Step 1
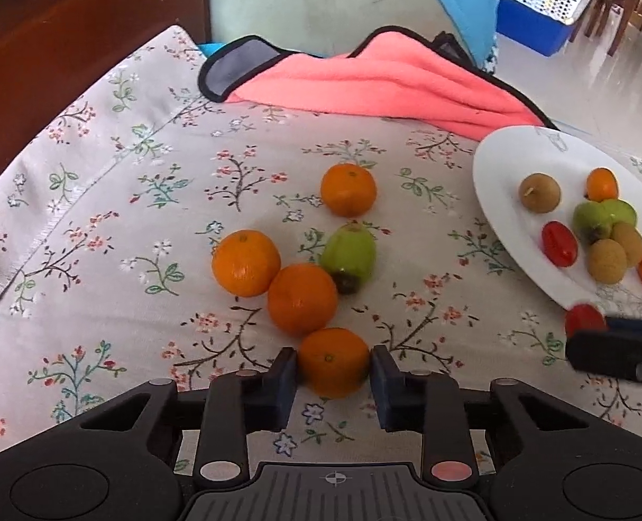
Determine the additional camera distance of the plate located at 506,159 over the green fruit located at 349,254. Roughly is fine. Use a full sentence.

With the green fruit located at 349,254 set to zero depth, the plate located at 506,159 sits at 8 centimetres.

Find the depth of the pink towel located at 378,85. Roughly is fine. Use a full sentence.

Relative to the camera, the pink towel located at 378,85 sits at a depth of 30 centimetres.

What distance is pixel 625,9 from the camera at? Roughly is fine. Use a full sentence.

Pixel 625,9 has a depth from the camera of 138 centimetres.

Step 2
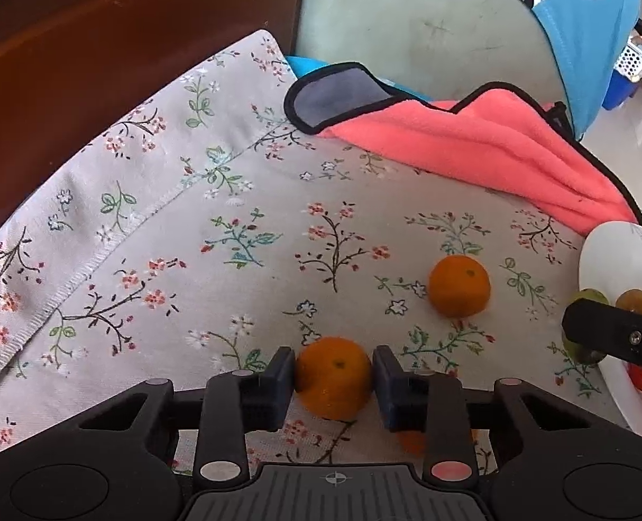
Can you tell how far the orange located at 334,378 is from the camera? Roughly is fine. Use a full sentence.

From the viewpoint of this photo, the orange located at 334,378 is 14 centimetres away.

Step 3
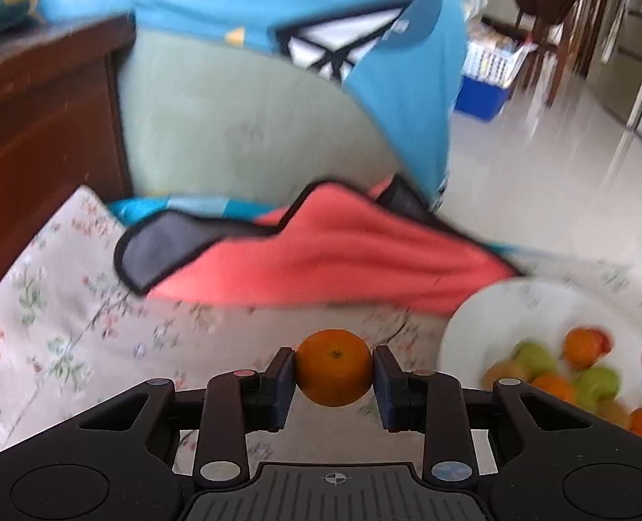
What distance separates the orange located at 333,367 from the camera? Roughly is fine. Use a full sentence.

The camera's distance to the orange located at 333,367 comes out to 13 centimetres.

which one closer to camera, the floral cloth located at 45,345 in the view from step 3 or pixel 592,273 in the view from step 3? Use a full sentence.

Between pixel 592,273 in the view from step 3 and the floral cloth located at 45,345 in the view from step 3, the nearer to the camera turns out to be the floral cloth located at 45,345 in the view from step 3.

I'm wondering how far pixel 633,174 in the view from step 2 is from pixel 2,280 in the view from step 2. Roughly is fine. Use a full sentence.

Taking depth into account, pixel 2,280 in the view from step 2 and pixel 633,174 in the view from step 2 are 147 centimetres apart.

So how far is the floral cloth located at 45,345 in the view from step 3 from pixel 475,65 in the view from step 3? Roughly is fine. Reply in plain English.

Straight-line distance, the floral cloth located at 45,345 in the view from step 3 to pixel 475,65 in the view from step 3: 169 centimetres.

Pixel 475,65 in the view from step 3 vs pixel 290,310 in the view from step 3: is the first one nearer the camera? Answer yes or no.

No.

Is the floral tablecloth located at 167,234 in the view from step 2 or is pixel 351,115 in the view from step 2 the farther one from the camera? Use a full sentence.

Looking at the floral tablecloth located at 167,234 in the view from step 2 and pixel 351,115 in the view from step 2, the one further back is pixel 351,115 in the view from step 2.

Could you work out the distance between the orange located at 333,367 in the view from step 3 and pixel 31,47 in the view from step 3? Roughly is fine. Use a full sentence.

The 3D distance between the orange located at 333,367 in the view from step 3 and pixel 31,47 in the view from step 3 comes to 27 centimetres.

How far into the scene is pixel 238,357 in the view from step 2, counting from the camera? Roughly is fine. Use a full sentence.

The camera is separated from pixel 238,357 in the view from step 2 by 17 centimetres.

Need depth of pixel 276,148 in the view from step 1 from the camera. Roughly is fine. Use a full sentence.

The camera's distance to pixel 276,148 in the view from step 1 comes out to 27 centimetres.

